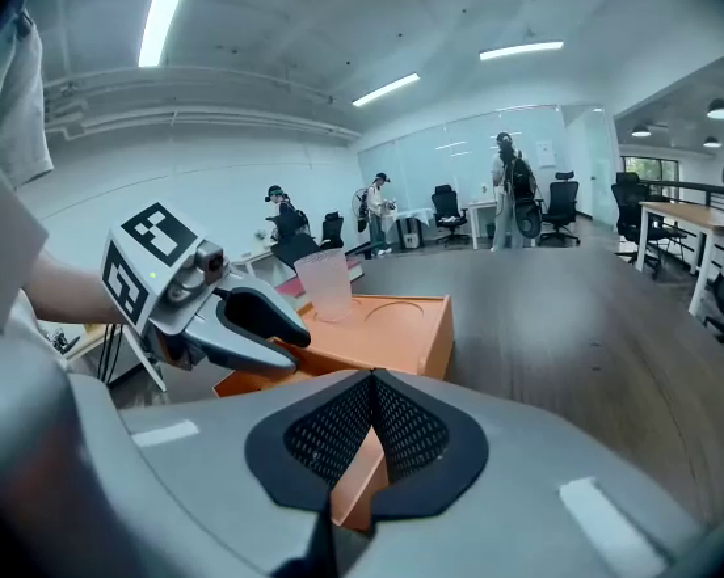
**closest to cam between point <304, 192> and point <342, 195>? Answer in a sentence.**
Between point <304, 192> and point <342, 195>, the lens is nearest to point <304, 192>.

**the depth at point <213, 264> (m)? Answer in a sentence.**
The z-distance from the camera to point <213, 264> is 0.16 m.

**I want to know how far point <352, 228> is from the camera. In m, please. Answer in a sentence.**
In camera coordinates, point <352, 228> has a depth of 4.27 m.

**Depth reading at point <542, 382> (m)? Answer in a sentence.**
The depth at point <542, 382> is 0.17 m.

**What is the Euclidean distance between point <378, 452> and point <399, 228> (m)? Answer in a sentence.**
The distance of point <378, 452> from point <399, 228> is about 3.70 m.

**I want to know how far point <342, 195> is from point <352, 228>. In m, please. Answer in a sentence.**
The direct distance between point <342, 195> and point <352, 228> works out to 0.75 m.

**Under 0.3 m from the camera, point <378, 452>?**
Yes.

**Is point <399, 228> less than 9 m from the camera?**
Yes.

